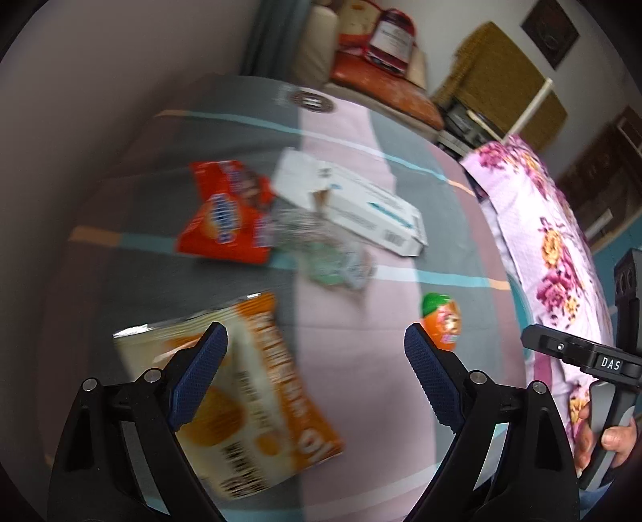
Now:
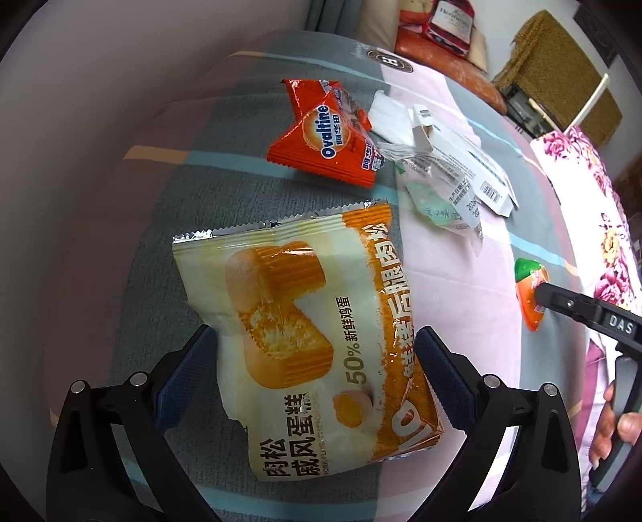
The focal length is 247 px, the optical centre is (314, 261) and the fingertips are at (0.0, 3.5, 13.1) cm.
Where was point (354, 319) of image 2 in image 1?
[253, 386]
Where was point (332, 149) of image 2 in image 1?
[228, 234]
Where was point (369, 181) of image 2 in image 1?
[263, 258]
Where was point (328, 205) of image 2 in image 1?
[231, 284]
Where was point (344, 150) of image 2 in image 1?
[239, 233]
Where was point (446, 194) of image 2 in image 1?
[331, 261]
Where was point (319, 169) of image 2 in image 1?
[218, 255]
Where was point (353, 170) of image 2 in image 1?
[248, 251]
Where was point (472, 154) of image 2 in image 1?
[375, 205]
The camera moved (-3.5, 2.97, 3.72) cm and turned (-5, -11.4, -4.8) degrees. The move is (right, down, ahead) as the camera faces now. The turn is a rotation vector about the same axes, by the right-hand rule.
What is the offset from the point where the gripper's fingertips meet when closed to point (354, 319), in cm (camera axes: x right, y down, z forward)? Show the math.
Match in image 1: (253, 386)
Lens distortion: too large to triangulate
Estimated depth ≈ 9.9 cm
Right of the camera = (x - centre x) × depth / focal length = (354 - 314) × 9.9 / 247 = 1.6 cm
Down from the camera = (y - centre y) × depth / focal length = (319 - 261) × 9.9 / 247 = 2.3 cm
Offset = (right, down, depth) - fingertips = (1.6, 2.3, 9.9) - (0.0, 3.5, 13.1) = (1.6, -1.2, -3.2) cm
Between the fingers? no
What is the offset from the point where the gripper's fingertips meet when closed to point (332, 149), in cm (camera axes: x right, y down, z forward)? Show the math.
Match in image 1: (228, 234)
Lens distortion: too large to triangulate
Estimated depth ≈ 13.6 cm
Right of the camera ≈ 1.1 cm
Down from the camera ≈ -6.7 cm
Offset = (right, down, depth) - fingertips = (1.1, -6.7, 13.6) - (0.0, 3.5, 13.1) = (1.1, -10.2, 0.5) cm
Between the fingers? no
